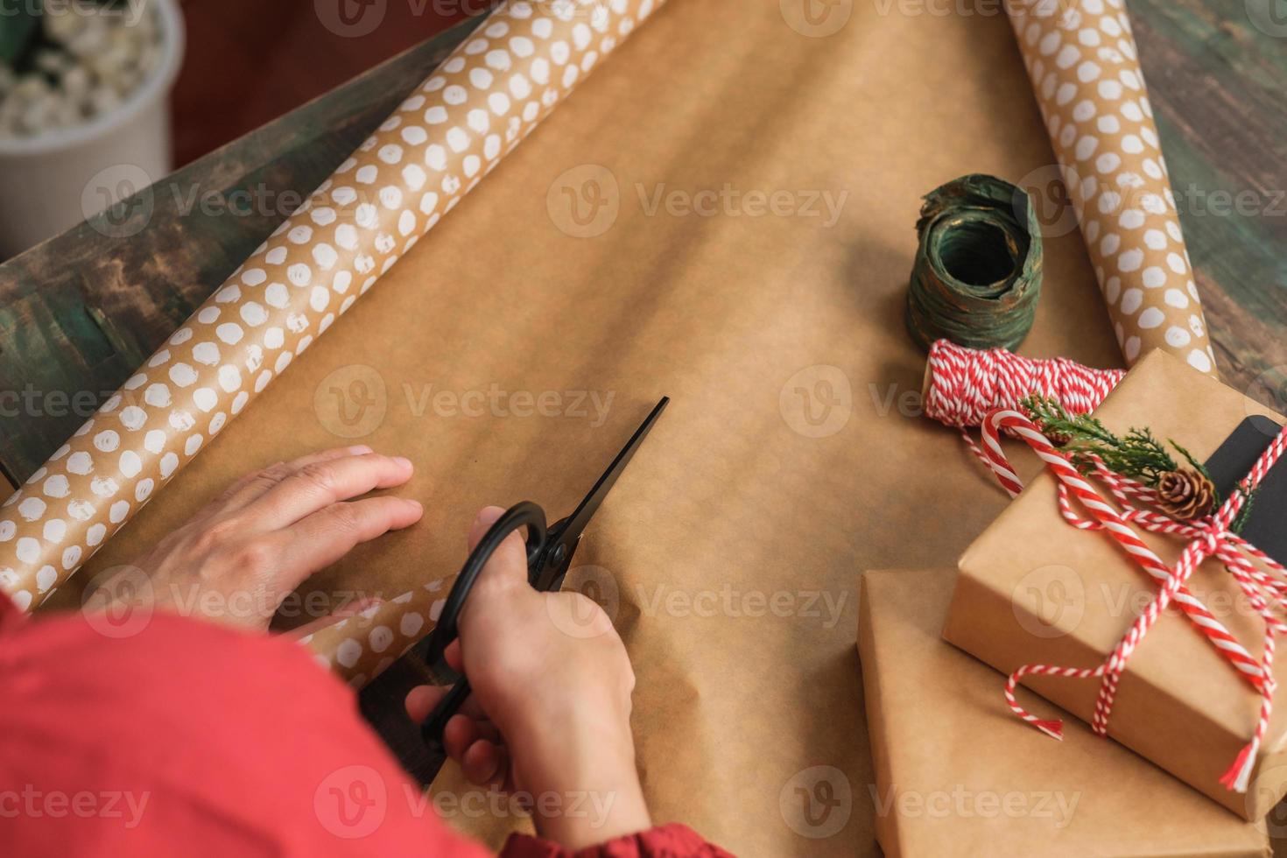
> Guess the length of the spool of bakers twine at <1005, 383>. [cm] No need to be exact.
9 cm
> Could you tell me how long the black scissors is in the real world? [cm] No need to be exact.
17 cm
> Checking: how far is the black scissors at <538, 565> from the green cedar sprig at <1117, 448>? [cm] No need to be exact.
24 cm
